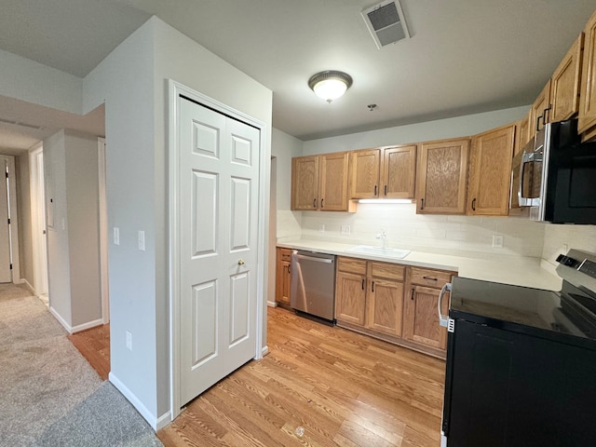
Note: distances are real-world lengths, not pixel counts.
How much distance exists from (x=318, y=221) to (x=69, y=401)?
3.11 meters

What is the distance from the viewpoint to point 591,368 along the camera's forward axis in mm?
942

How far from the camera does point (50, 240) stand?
9.68 ft

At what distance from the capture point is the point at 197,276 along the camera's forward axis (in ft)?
5.64

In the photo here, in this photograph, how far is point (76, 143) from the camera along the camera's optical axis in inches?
101

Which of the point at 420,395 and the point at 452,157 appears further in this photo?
the point at 452,157

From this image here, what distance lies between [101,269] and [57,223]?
0.68 m

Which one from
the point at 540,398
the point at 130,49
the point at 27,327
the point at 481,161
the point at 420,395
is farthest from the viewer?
the point at 27,327

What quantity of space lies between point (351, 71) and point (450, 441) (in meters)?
2.39

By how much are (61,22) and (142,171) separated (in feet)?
3.12

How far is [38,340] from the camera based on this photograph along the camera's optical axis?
248cm

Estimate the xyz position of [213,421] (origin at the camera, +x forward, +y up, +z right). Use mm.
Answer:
(1604, -1298, -553)

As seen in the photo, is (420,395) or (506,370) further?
(420,395)

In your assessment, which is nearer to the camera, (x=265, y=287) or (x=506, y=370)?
(x=506, y=370)

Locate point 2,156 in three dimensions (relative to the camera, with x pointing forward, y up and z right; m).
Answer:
(3.86, 1.05, -4.67)

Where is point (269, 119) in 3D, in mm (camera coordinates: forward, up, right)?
(2238, 950, -260)

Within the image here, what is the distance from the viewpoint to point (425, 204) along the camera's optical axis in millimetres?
2648

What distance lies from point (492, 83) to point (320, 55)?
1467 millimetres

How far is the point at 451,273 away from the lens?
226 cm

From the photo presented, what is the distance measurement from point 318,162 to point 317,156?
0.08m

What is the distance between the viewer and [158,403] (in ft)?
5.03

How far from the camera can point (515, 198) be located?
5.20 ft

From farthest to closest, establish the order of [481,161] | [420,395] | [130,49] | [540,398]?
[481,161] → [420,395] → [130,49] → [540,398]
